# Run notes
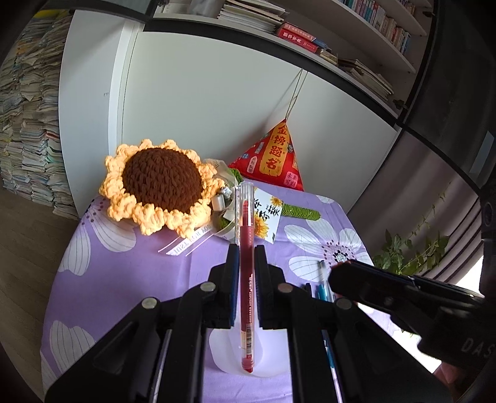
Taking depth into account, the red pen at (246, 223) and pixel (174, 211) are 16 cm apart.
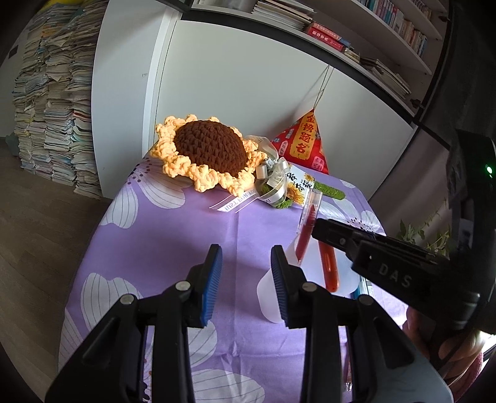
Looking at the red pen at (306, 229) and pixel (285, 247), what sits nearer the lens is the red pen at (306, 229).
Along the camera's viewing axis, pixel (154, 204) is 25 cm out.
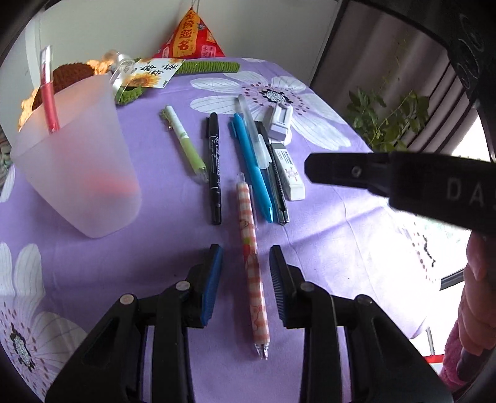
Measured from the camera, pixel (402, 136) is 49 cm away.
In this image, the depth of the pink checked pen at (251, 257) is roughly 12 cm.
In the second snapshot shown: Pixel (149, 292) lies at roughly 16 cm from the camera.
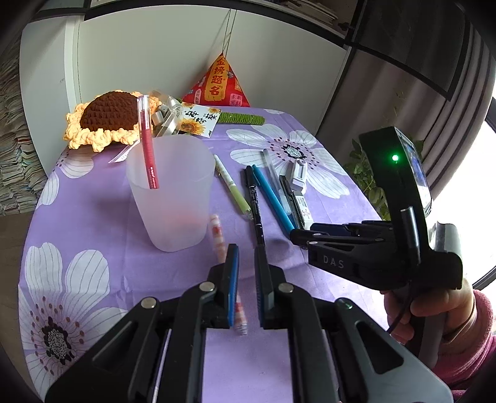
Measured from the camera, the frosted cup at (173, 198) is 13 cm away.
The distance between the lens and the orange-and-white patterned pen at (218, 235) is 21 cm.
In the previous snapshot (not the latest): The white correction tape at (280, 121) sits 21 cm from the camera.
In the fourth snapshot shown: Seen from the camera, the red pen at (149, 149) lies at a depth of 14 cm.
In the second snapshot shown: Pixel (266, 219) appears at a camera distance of 31 cm.
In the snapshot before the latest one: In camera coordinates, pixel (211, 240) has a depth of 13 cm.
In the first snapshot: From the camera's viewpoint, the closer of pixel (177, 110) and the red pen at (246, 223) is the red pen at (246, 223).
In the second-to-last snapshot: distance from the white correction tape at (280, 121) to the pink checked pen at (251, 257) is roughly 16 cm
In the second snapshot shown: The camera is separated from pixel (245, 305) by 19 cm.
